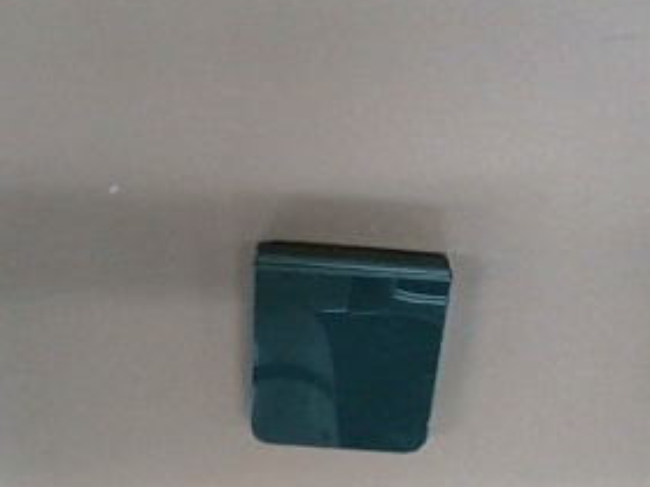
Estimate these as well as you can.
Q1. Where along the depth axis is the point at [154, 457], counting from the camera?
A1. 38.0 centimetres

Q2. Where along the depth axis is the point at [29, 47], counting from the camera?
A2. 30.3 centimetres

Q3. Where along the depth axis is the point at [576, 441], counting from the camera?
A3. 36.8 centimetres

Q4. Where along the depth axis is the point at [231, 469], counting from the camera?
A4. 38.2 centimetres

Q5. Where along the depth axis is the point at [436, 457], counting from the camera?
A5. 37.4 centimetres

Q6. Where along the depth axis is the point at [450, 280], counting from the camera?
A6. 32.1 centimetres

